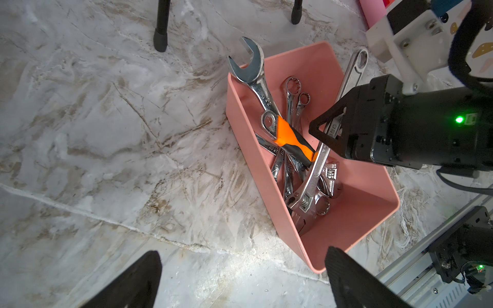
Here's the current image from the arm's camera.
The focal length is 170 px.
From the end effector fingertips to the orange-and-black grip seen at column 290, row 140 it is 14.4 centimetres.
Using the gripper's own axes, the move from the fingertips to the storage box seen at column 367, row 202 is 17.7 centimetres right, 7.4 centimetres down and 13.3 centimetres forward.
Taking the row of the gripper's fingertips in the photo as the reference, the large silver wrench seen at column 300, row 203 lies above it.
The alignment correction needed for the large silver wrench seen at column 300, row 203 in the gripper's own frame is 7.7 centimetres right and 6.8 centimetres down.
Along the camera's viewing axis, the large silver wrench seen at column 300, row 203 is 23.6 centimetres out.
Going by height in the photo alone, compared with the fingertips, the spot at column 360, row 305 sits lower.
